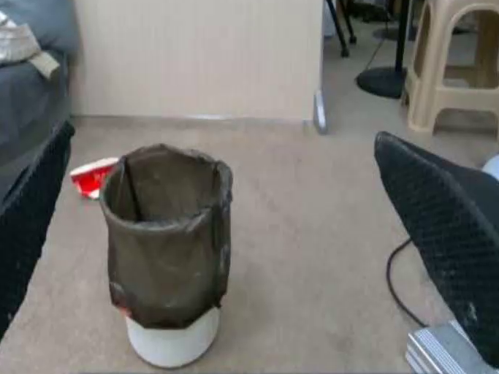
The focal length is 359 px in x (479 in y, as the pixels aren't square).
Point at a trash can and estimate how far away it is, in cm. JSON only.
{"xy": [166, 253], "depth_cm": 58.3}
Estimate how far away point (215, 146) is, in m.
1.47
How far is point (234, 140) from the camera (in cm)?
149.9
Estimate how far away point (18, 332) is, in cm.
75.3
